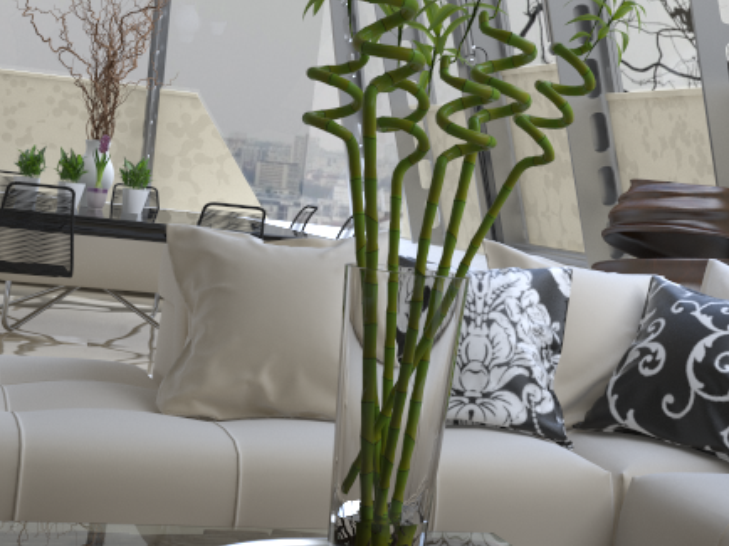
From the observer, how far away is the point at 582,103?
26.1 ft

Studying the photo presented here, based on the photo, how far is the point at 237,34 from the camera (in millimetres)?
12408

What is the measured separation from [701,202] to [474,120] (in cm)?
327

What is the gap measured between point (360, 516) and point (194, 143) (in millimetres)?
10496

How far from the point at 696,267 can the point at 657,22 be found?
7.40ft

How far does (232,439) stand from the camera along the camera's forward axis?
11.2 ft

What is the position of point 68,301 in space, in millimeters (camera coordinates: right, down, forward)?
(-2191, 199, 11415)

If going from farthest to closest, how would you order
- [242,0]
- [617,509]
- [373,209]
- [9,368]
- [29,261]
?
[242,0]
[29,261]
[9,368]
[617,509]
[373,209]

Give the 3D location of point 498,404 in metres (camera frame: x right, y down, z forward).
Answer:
(0.34, 0.33, 3.80)

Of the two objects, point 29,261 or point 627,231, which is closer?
point 627,231

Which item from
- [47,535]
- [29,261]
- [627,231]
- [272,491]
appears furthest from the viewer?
[29,261]

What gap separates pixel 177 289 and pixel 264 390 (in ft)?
2.05

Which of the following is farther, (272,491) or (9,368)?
(9,368)

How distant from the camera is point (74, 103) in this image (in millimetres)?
12518

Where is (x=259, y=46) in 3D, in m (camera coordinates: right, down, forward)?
(-0.87, -1.89, 12.44)

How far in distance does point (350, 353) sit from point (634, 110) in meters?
5.58

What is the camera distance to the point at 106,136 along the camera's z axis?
961cm

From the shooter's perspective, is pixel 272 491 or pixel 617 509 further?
pixel 617 509

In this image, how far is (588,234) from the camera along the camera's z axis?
8.02 m

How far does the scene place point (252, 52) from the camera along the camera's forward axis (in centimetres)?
1246

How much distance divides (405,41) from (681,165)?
4.28 metres

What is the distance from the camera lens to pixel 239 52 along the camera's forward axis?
12.5m

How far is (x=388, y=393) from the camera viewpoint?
7.65 ft
